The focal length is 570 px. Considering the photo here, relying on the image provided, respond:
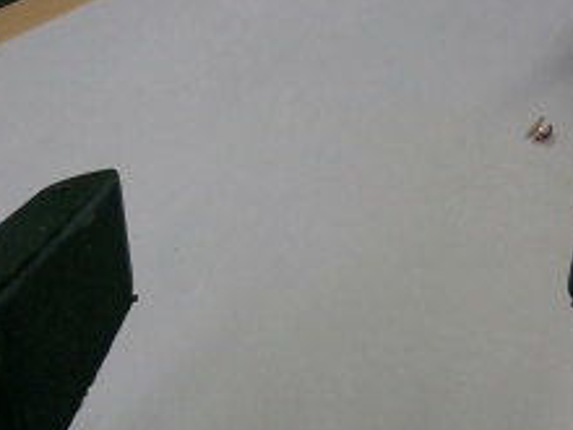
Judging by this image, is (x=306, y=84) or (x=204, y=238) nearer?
(x=204, y=238)

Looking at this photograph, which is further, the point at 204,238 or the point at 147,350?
the point at 204,238

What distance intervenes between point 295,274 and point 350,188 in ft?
0.21

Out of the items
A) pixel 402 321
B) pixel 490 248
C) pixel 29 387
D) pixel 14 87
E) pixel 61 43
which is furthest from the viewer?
pixel 61 43

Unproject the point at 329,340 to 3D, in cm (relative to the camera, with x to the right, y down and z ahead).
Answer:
(1.9, 5.4, 24.3)

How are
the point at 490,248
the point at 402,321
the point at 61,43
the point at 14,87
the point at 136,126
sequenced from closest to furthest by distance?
the point at 402,321
the point at 490,248
the point at 136,126
the point at 14,87
the point at 61,43

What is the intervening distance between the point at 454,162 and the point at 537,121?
61 millimetres

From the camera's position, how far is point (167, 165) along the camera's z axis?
0.33 m

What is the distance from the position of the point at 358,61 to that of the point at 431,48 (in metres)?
0.06

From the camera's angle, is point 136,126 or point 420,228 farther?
point 136,126

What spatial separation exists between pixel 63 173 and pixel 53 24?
194mm

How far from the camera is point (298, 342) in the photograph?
0.796ft

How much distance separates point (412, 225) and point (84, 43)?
0.30 meters

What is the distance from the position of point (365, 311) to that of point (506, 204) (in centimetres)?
10.1

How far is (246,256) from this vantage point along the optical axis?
0.918ft

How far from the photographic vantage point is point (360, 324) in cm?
24.7

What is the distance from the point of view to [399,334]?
0.791 ft

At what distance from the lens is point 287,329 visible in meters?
0.25

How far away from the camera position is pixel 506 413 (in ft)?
0.70

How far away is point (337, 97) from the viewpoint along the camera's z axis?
14.53 inches

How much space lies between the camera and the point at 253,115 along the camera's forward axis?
36.2 centimetres

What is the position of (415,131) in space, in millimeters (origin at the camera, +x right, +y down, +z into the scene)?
(78, -50, 339)

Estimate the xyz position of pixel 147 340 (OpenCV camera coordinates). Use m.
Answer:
(-0.061, 0.055, 0.250)
